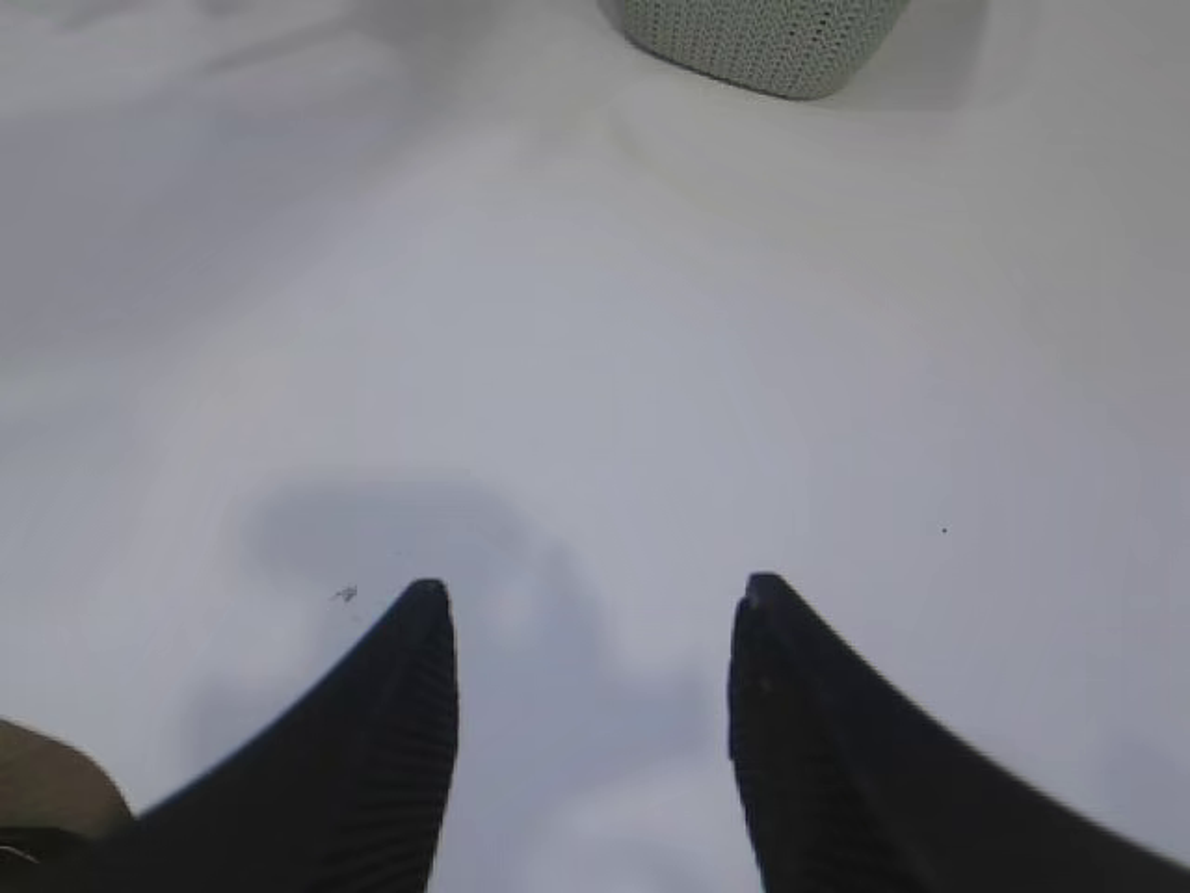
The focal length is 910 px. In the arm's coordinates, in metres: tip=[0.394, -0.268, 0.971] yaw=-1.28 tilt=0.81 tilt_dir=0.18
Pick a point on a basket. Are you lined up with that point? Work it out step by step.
Basket: at (783, 47)
Where the gripper would land, going straight down: (513, 706)
Offset right in the picture ≈ 0.117 m
Offset up in the picture ≈ 0.286 m
Picture right, in the arm's axes = (cos(yaw), sin(yaw)) = (cos(-1.28), sin(-1.28)) = (0.287, -0.958)
Picture up, in the arm's axes = (-sin(yaw), cos(yaw)) = (0.958, 0.287)
Move = offset right * picture right + offset up * picture up = 0.117 * (0.287, -0.958) + 0.286 * (0.958, 0.287) = (0.308, -0.030) m
New position = tip + move = (0.394, -0.268) + (0.308, -0.030) = (0.702, -0.298) m
Length of the move = sqrt(0.308^2 + (-0.030)^2) = 0.309 m
Lined up (within 0.02 m)? 0.309 >= 0.02, so no
